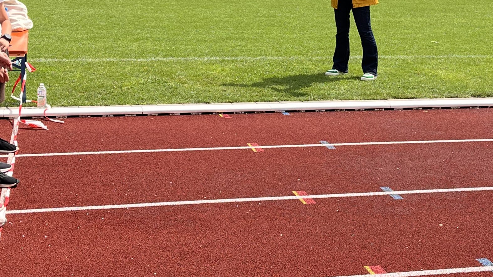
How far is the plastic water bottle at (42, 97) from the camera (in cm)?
740.6
